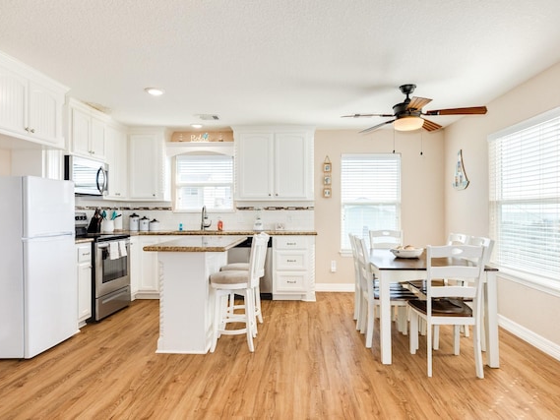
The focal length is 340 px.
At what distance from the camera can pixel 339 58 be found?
2783mm

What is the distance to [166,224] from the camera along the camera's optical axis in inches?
211

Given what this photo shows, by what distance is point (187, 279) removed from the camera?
9.63ft

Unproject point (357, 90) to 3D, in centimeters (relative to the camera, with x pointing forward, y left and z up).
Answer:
(348, -79, 122)

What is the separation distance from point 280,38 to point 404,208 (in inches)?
141

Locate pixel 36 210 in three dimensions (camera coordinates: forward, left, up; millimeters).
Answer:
(2938, 2067, 0)

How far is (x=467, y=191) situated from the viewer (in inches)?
175

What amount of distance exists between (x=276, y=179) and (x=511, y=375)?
3457 mm

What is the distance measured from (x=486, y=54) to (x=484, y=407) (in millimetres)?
2571

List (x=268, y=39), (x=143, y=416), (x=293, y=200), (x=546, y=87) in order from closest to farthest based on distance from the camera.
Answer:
(x=143, y=416) → (x=268, y=39) → (x=546, y=87) → (x=293, y=200)

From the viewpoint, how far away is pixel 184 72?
10.2 ft

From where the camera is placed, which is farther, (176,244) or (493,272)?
(176,244)

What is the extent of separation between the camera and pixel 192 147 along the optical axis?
524 centimetres

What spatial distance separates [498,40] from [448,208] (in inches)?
118

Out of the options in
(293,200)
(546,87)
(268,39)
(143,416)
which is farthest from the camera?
(293,200)

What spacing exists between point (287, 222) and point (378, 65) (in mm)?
2850

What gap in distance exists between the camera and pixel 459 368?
265 cm

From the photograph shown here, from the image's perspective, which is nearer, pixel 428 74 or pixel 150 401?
pixel 150 401

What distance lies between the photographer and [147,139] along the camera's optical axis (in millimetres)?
5124

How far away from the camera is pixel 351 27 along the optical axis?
2.32 m

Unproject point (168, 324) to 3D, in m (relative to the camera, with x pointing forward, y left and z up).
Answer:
(2.96, 0.96, -0.98)

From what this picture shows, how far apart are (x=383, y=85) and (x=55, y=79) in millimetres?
3134
